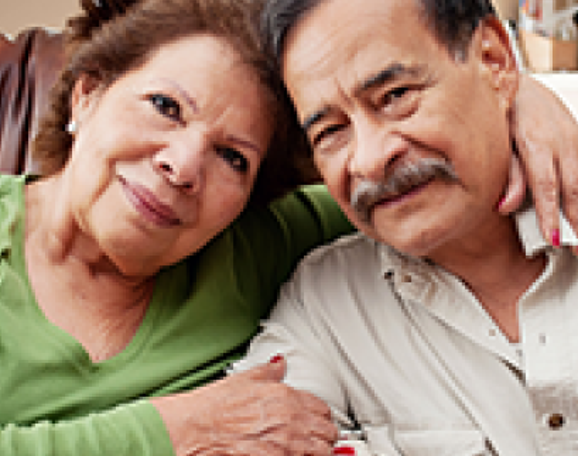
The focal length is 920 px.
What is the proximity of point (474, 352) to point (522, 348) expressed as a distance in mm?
72

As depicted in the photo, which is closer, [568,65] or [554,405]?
[554,405]

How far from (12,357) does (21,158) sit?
0.73 metres

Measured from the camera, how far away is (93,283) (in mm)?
1392

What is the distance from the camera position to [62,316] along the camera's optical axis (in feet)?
4.37

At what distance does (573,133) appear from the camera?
4.35 ft

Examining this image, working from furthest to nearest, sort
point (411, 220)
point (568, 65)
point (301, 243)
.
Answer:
point (568, 65), point (301, 243), point (411, 220)

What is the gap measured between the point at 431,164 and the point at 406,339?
28cm

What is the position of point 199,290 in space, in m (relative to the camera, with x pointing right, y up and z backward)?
(-0.14, -0.10, -1.46)

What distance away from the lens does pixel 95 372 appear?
1.30 meters

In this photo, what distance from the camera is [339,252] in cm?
149

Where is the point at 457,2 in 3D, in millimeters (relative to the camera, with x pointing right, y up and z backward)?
(225, 302, -1251)

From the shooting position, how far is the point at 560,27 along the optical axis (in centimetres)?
440

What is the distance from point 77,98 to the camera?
4.83 feet

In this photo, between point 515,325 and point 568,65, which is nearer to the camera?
point 515,325

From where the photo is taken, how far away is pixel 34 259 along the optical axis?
4.49ft

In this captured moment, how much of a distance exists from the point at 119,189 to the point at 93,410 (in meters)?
0.31

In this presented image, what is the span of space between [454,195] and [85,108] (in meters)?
0.60

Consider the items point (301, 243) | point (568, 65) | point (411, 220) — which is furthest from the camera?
point (568, 65)

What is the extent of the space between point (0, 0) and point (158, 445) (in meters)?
2.97

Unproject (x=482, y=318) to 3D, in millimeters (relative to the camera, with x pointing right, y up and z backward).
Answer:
(271, -127, -1293)

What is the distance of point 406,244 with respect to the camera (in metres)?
1.23
